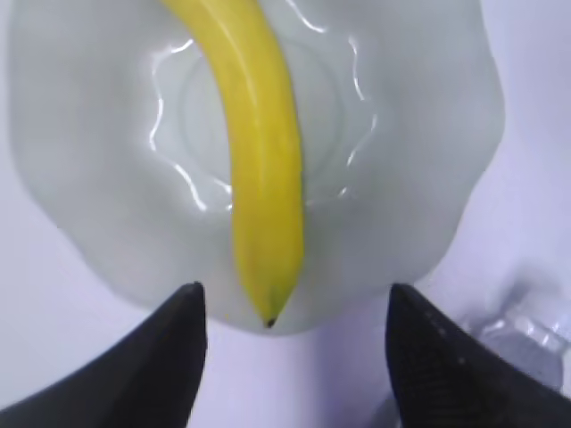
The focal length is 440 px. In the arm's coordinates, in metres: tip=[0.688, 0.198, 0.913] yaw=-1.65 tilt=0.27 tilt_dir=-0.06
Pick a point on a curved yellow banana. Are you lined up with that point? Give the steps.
Curved yellow banana: at (265, 170)
Spot straight below the gripper: (292, 246)
Error right in the image ≈ -0.013 m
Error up in the image ≈ 0.035 m
Image right, in the arm's axes = (cos(yaw), sin(yaw)) = (cos(-1.65), sin(-1.65)) = (-0.079, -0.997)
Image up, in the arm's axes = (-sin(yaw), cos(yaw)) = (0.997, -0.079)
Move = error right * image right + error up * image up = -0.013 * (-0.079, -0.997) + 0.035 * (0.997, -0.079) = (0.036, 0.010) m
Target = tip + move = (0.688, 0.198) + (0.036, 0.010) = (0.724, 0.208) m
Length of the move = sqrt(0.036^2 + 0.010^2) = 0.037 m
Lined up (within 0.02 m)? 0.037 >= 0.02, so no
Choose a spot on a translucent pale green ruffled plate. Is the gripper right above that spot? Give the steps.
Translucent pale green ruffled plate: at (90, 178)
Spot straight below the gripper: (292, 246)
Error right in the image ≈ -0.099 m
Error up in the image ≈ 0.030 m
Image right, in the arm's axes = (cos(yaw), sin(yaw)) = (cos(-1.65), sin(-1.65)) = (-0.079, -0.997)
Image up, in the arm's axes = (-sin(yaw), cos(yaw)) = (0.997, -0.079)
Move = error right * image right + error up * image up = -0.099 * (-0.079, -0.997) + 0.030 * (0.997, -0.079) = (0.038, 0.096) m
Target = tip + move = (0.688, 0.198) + (0.038, 0.096) = (0.726, 0.294) m
Length of the move = sqrt(0.038^2 + 0.096^2) = 0.103 m
Lined up (within 0.02 m)? 0.103 >= 0.02, so no
